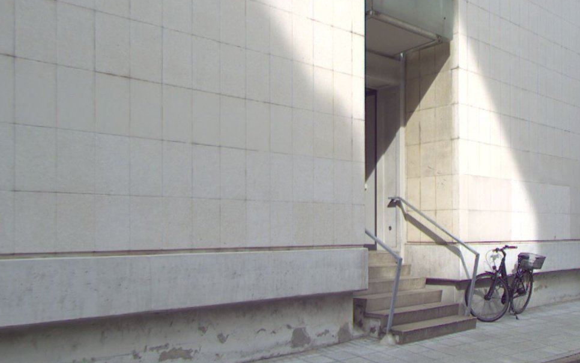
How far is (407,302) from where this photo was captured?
7917 mm

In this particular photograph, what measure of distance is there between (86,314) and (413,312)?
160 inches

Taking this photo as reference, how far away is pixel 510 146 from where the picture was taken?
9418mm

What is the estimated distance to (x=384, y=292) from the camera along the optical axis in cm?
775

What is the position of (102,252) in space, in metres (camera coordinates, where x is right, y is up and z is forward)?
(-1.59, -0.60, 5.36)

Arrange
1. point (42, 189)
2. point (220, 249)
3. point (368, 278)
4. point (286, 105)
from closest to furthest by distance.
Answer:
1. point (42, 189)
2. point (220, 249)
3. point (286, 105)
4. point (368, 278)

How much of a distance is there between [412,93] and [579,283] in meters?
5.20

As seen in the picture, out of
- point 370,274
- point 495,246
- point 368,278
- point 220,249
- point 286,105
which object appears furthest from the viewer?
point 495,246

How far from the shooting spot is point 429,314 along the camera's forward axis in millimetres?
7720

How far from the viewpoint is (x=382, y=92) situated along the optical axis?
9797mm

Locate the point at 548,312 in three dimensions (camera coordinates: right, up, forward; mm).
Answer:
(4202, -2032, 9165)

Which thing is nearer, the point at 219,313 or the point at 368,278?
the point at 219,313

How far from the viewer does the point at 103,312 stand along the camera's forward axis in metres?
5.25

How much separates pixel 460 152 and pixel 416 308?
244 centimetres

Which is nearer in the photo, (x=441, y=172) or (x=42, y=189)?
(x=42, y=189)

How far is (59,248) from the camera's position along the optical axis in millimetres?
5143

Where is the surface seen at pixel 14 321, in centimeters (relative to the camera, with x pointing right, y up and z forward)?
(-211, -105, 485)

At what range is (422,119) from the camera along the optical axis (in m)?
9.17

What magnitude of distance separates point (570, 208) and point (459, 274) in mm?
3646

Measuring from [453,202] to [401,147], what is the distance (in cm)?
129

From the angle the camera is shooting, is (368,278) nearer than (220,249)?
No

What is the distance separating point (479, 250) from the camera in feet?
28.7

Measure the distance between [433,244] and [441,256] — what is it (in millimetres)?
236
